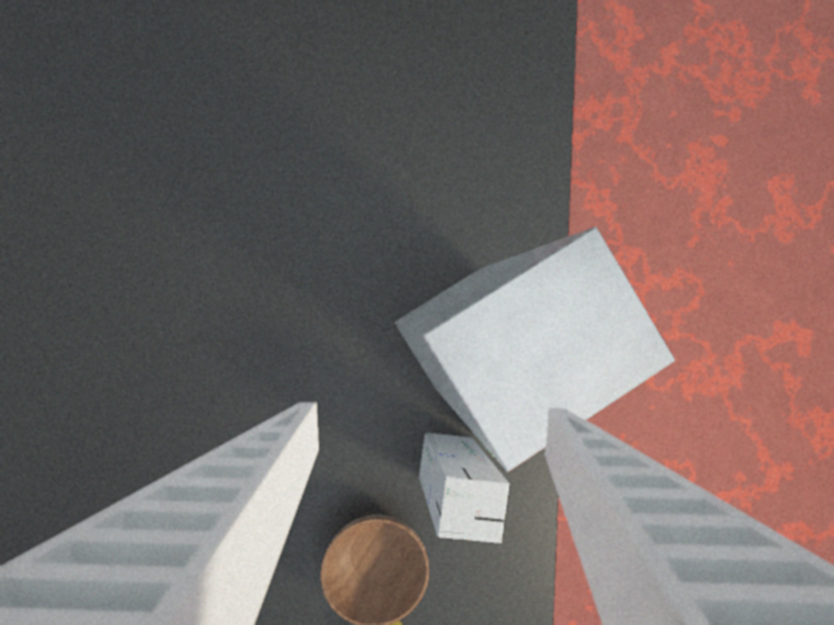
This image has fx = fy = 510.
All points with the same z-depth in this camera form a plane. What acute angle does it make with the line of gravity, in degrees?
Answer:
84
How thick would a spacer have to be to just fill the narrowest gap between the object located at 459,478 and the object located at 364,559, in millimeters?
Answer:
36
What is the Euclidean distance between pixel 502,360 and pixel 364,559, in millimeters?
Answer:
341
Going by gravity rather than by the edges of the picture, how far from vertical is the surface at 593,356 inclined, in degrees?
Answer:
90
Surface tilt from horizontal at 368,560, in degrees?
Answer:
0
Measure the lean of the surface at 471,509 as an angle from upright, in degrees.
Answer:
90
